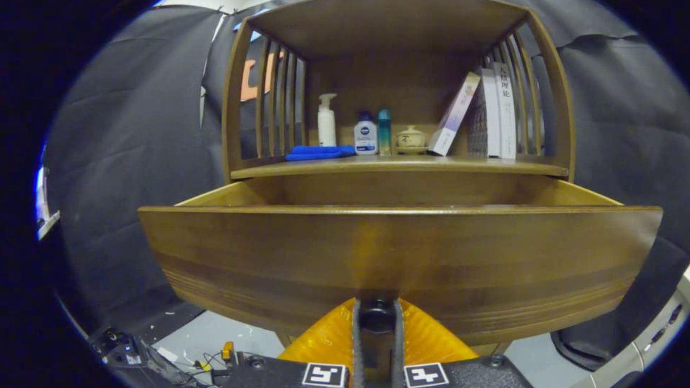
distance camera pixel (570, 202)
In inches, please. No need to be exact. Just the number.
7
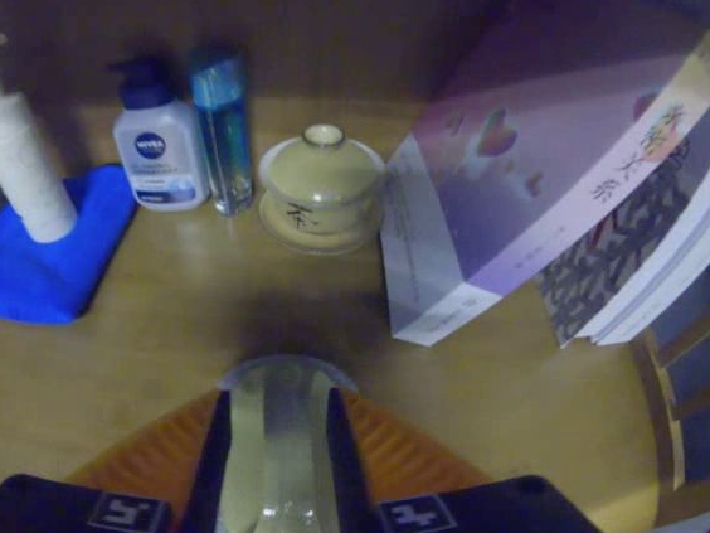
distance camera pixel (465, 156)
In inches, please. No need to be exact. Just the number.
8
